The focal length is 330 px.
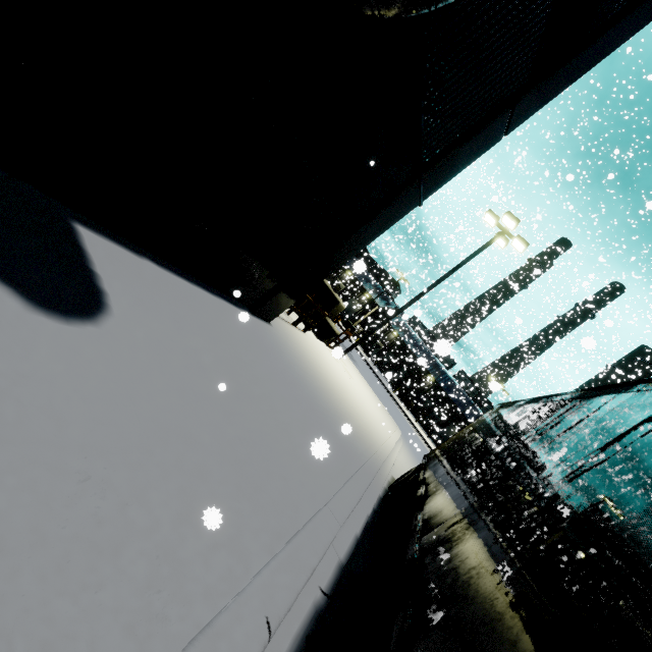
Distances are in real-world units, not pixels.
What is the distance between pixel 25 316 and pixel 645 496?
12.8ft

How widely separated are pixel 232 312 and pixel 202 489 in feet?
13.9

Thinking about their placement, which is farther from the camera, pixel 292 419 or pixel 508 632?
pixel 292 419

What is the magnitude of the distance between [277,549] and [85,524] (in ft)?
5.79

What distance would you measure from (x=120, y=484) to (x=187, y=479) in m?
0.61

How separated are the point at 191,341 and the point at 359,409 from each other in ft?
27.6

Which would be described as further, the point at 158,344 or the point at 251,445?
the point at 251,445

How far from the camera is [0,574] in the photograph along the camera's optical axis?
139 centimetres

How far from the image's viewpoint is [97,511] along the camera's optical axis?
1887mm

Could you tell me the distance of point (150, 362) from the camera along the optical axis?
3.21m

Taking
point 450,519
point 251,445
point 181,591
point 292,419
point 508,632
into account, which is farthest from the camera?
point 292,419

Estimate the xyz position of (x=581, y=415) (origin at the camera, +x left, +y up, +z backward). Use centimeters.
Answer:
(-276, -96, -353)

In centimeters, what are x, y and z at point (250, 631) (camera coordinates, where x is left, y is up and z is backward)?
(50, -202, -216)

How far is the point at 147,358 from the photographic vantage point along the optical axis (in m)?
3.22

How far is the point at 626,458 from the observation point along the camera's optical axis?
2074 millimetres

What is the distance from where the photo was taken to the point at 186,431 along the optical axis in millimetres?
2988

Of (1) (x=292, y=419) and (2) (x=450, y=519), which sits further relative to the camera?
(1) (x=292, y=419)

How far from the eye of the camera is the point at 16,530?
1529mm

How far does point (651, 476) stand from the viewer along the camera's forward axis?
5.70 feet

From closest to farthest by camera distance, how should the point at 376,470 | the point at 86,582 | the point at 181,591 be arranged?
the point at 86,582
the point at 181,591
the point at 376,470

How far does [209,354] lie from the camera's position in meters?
4.41

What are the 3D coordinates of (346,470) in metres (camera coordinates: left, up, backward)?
(-0.39, -2.69, -6.09)

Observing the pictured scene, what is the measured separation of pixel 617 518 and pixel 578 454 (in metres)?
1.17
